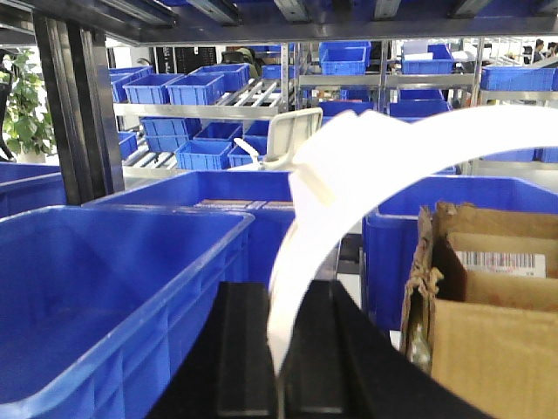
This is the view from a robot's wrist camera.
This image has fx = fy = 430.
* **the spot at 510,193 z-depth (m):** 0.915
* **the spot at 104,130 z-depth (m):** 0.859
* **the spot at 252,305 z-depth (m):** 0.107
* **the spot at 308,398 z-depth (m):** 0.080
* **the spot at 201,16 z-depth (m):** 0.884
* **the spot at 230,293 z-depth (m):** 0.113
